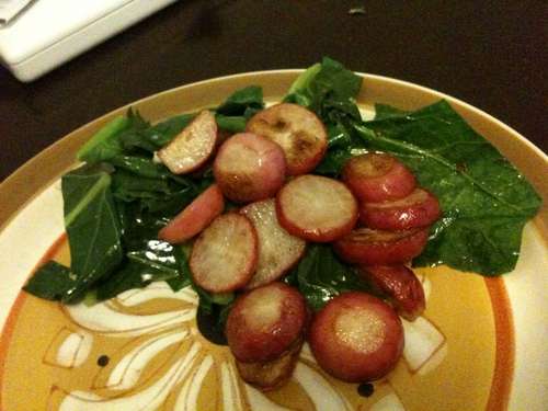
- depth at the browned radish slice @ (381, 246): 31cm
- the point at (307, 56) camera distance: 43cm
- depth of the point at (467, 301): 31cm
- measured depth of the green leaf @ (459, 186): 34cm
